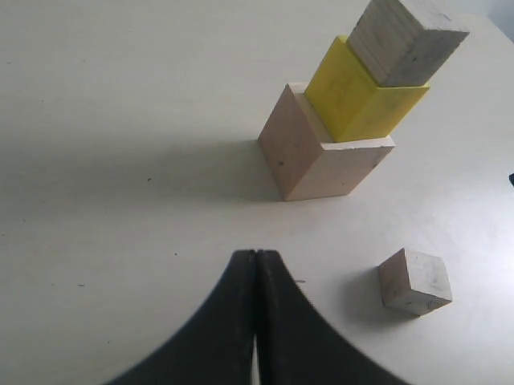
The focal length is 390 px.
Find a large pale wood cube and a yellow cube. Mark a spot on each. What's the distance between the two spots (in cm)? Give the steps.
Large pale wood cube: at (321, 160), depth ≈ 32.8 cm
Yellow cube: at (357, 96), depth ≈ 29.7 cm
Gap across the image ≈ 5.2 cm
Depth gap = 32.8 - 29.7 = 3.1 cm
Straight-line distance = √(gap across the image² + depth gap²) = √(5.2² + 3.1²) = 6.1 cm
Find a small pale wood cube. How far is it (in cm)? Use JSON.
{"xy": [415, 281], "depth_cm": 32.0}
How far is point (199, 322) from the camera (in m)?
0.08
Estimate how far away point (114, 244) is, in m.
0.29
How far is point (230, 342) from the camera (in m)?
0.07
